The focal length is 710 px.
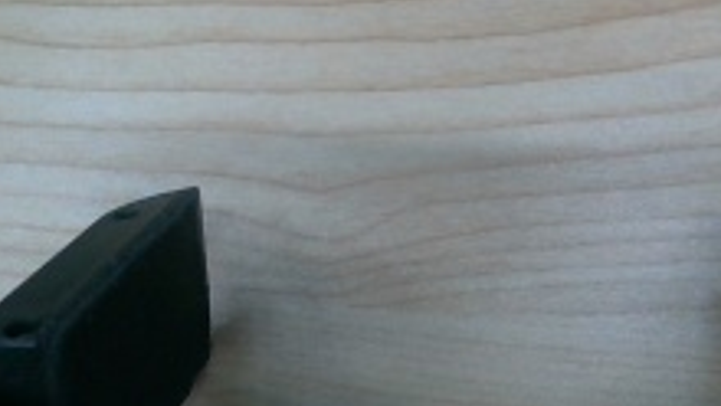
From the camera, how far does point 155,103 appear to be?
0.12m

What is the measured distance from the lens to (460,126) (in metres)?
0.12

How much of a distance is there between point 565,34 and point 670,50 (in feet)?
0.06

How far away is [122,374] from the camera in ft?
0.24

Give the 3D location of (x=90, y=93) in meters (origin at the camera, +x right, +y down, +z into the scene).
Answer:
(-0.046, -0.019, 0.126)

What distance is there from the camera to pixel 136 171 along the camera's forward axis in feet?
0.39

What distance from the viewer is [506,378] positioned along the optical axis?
98mm

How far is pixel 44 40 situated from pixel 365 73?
0.192 ft

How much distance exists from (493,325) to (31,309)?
0.06m

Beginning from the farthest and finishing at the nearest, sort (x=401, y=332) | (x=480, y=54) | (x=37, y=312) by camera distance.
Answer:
1. (x=480, y=54)
2. (x=401, y=332)
3. (x=37, y=312)

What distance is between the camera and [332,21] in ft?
0.42

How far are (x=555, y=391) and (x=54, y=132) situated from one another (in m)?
0.09

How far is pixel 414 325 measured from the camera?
10.3 centimetres

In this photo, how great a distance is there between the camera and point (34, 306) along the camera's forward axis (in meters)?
0.07

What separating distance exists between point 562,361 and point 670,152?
0.04m

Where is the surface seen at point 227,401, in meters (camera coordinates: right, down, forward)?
(-0.018, 0.027, 0.100)

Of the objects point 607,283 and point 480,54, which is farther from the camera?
point 480,54

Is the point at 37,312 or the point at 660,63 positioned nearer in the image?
the point at 37,312

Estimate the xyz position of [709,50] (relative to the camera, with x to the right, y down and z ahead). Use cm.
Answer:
(6.2, -2.7, 12.0)

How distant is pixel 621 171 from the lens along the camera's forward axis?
111 millimetres

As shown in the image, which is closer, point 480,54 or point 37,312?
point 37,312

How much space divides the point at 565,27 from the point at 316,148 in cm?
5.0

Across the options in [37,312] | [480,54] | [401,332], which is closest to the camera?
[37,312]
